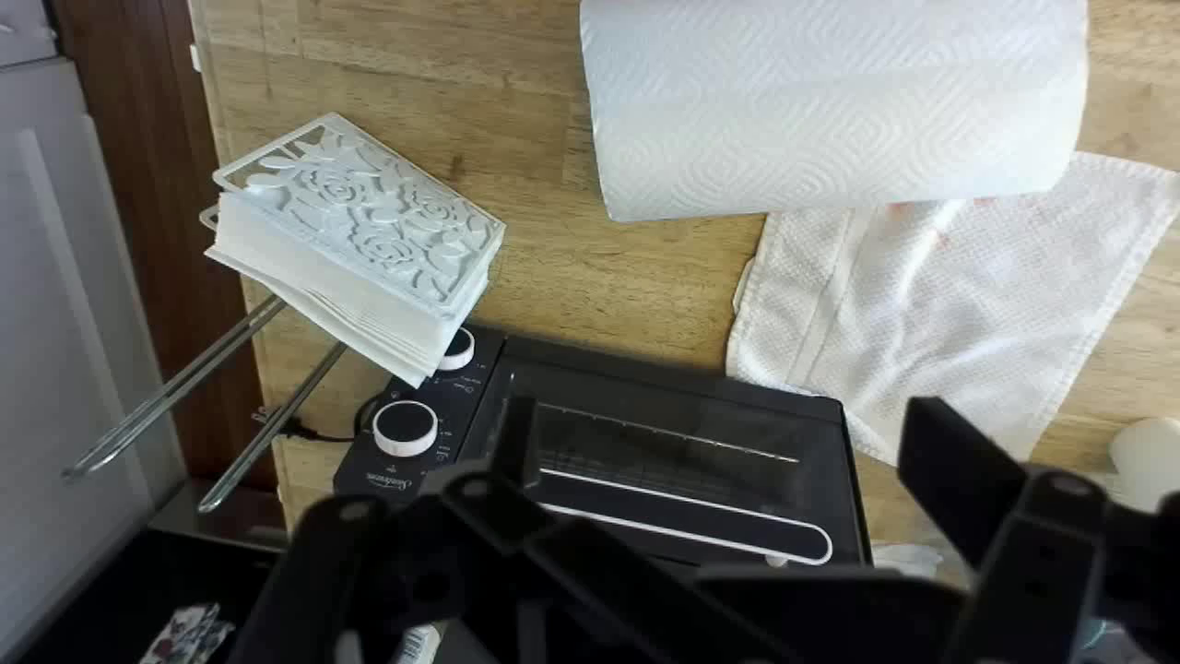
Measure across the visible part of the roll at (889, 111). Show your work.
Physical size ≈ 28.5 cm
Endpoints: (592, 111), (1081, 111)
Apparent size = 1081 - 592 = 489 px
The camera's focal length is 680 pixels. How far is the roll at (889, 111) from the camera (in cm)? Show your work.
Depth = focal length · physical size / apparent size = 680 · 28.5 / 489 = 39.6 cm
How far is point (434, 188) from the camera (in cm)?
52.6
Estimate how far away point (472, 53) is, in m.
0.491
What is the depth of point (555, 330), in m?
0.590
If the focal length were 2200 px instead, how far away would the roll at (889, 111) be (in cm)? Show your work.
Depth = focal length · physical size / apparent size = 2200 · 28.5 / 489 = 128.2 cm
